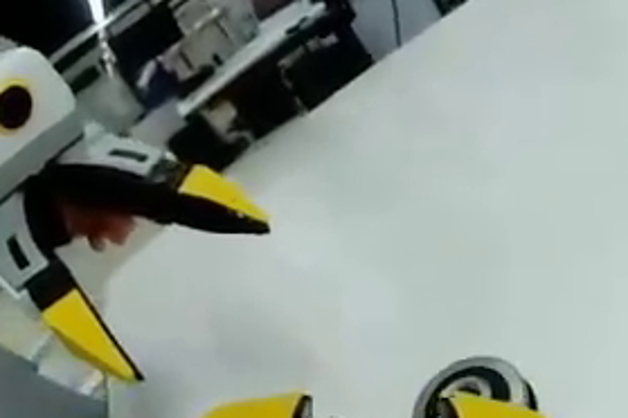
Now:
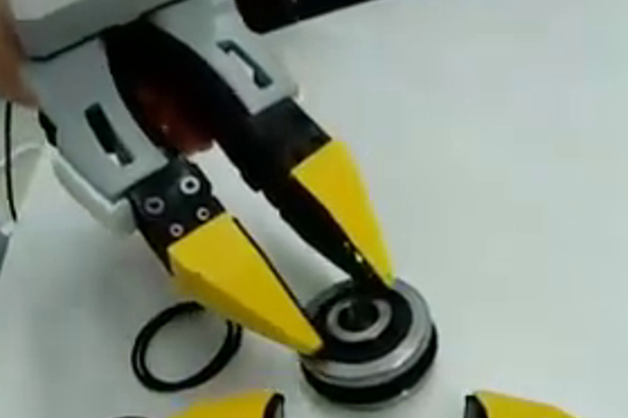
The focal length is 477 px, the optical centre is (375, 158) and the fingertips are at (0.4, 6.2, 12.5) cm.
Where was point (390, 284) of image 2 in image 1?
[481, 363]
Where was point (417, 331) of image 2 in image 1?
[516, 394]
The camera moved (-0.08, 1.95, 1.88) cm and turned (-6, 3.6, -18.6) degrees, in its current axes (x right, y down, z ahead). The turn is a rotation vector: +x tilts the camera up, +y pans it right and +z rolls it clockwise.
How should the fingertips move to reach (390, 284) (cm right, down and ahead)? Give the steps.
Same point in image 1: (481, 363)
Lens distortion: too large to triangulate
Depth by eye ≈ 14.3 cm
Right of the camera = (x − centre x) × depth ÷ focal length = (390 − 375) × 14.3 ÷ 477 = 0.4 cm
Down from the camera = (y − centre y) × depth ÷ focal length = (284 − 158) × 14.3 ÷ 477 = 3.8 cm
Offset = (right, down, depth) − fingertips = (0.4, 3.8, 14.3) − (0.4, 6.2, 12.5) = (0.0, -2.4, 1.8) cm
Would the fingertips close on that exact spot? no
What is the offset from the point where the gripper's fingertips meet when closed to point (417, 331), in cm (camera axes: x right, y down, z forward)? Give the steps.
Same point in image 1: (516, 394)
Lens distortion: too large to triangulate
Depth by eye ≈ 13.1 cm
Right of the camera ≈ 1.2 cm
Down from the camera ≈ 5.0 cm
Offset = (right, down, depth) − fingertips = (1.2, 5.0, 13.1) − (0.4, 6.2, 12.5) = (0.8, -1.2, 0.6) cm
Would the fingertips close on that exact spot? maybe
